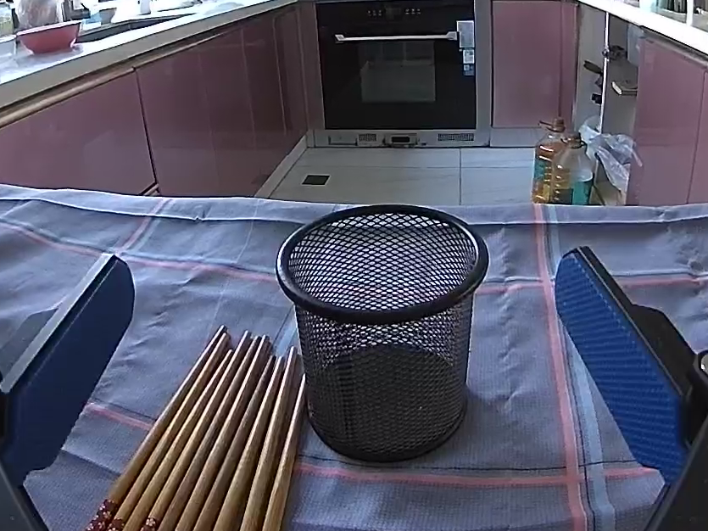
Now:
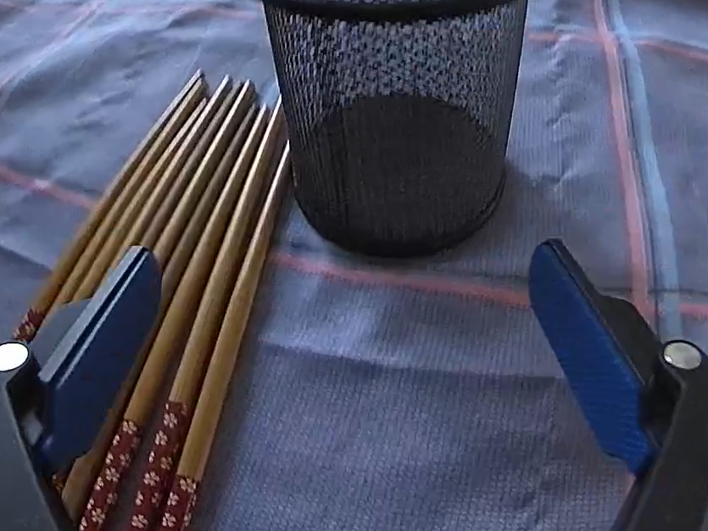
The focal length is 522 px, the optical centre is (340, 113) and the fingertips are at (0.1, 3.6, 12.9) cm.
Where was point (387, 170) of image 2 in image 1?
[382, 401]
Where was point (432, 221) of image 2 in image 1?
[415, 435]
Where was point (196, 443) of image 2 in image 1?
out of view
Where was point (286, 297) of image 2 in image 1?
[311, 493]
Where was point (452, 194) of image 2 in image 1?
[428, 416]
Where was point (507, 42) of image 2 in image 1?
[459, 324]
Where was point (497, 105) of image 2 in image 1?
[458, 354]
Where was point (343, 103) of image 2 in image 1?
[348, 352]
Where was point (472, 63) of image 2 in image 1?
[440, 328]
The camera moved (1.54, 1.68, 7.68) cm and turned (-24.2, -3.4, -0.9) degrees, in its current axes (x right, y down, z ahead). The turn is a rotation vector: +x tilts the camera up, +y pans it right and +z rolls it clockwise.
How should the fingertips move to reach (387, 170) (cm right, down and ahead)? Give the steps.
In image 1: (382, 401)
Lens distortion: too large to triangulate
Depth by eye ≈ 14.8 cm
Right of the camera = (x - centre x) · depth / focal length = (387 - 340) · 14.8 / 522 = 1.3 cm
Down from the camera = (y - centre y) · depth / focal length = (170 - 113) · 14.8 / 522 = 1.6 cm
From the fingertips = (right, down, depth) - fingertips = (1.3, 1.6, 14.8) - (0.1, 3.6, 12.9) = (1.2, -2.0, 1.9) cm
Between the fingers? no
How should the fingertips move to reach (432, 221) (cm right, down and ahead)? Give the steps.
In image 1: (415, 435)
Lens distortion: too large to triangulate
Depth by eye ≈ 16.3 cm
Right of the camera ≈ 3.0 cm
Down from the camera ≈ 3.5 cm
From the fingertips = (right, down, depth) - fingertips = (3.0, 3.5, 16.3) - (0.1, 3.6, 12.9) = (2.9, -0.1, 3.4) cm
Between the fingers? no
